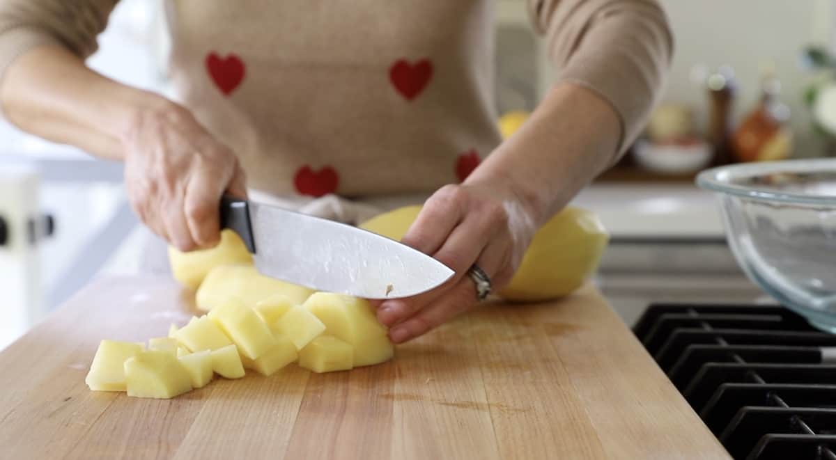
breadth of the chef's knife: 2.0 inches
